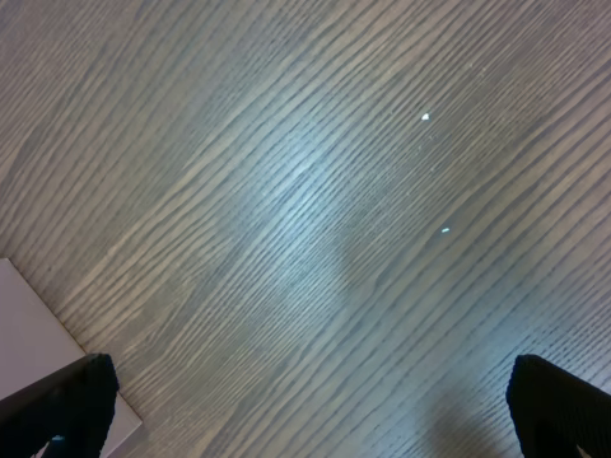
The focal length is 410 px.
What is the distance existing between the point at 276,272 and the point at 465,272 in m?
0.14

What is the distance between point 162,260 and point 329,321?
141 mm

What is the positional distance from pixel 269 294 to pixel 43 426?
248 millimetres

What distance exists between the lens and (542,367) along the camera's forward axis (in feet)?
0.27

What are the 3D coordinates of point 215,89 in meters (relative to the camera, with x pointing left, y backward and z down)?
(0.069, -0.317, -0.107)

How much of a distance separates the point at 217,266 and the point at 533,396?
10.50 inches

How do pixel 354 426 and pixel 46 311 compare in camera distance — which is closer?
pixel 354 426

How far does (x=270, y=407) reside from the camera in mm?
324

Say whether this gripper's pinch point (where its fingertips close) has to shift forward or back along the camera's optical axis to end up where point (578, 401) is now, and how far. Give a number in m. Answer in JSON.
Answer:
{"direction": "back", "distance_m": 0.025}

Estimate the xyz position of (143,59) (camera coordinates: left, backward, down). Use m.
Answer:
(0.129, -0.325, -0.135)

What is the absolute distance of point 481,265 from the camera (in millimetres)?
292

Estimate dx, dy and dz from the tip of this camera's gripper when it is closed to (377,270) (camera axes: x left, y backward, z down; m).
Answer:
(-0.053, -0.209, -0.004)

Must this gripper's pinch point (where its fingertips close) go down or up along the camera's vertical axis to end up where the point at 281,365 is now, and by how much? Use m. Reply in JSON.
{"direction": "down", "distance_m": 0.072}

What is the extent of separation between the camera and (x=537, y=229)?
0.936 feet

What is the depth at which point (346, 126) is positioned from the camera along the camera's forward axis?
0.30 m

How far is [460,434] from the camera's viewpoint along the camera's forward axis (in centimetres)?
30.1

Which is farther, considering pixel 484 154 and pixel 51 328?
pixel 51 328

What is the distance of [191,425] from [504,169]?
31.1 centimetres

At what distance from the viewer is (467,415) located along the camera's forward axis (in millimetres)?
300

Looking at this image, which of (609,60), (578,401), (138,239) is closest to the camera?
(578,401)

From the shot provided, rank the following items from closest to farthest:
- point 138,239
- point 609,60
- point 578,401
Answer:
1. point 578,401
2. point 609,60
3. point 138,239

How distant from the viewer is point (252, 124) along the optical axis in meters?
0.31

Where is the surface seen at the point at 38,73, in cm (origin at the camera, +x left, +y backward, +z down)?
(22.2, -34.1, -13.0)

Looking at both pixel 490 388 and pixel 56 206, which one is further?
pixel 56 206

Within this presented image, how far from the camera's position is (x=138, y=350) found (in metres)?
0.34

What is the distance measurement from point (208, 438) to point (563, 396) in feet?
1.05

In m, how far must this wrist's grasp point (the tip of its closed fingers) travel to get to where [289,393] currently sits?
0.24
